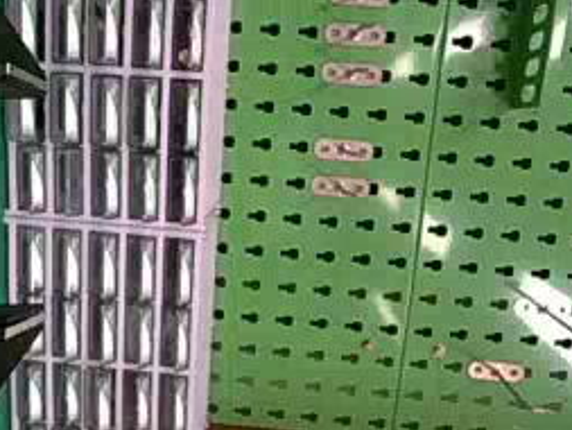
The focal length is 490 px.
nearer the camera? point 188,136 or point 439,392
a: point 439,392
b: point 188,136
b
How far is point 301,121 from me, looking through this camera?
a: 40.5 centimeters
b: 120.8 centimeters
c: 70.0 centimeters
c
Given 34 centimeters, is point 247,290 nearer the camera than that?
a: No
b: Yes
a
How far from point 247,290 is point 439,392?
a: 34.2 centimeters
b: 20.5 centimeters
a
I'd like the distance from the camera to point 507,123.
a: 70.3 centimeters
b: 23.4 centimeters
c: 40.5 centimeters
a
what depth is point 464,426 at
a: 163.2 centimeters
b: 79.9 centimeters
b
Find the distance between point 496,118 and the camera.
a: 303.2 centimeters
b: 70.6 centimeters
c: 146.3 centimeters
b
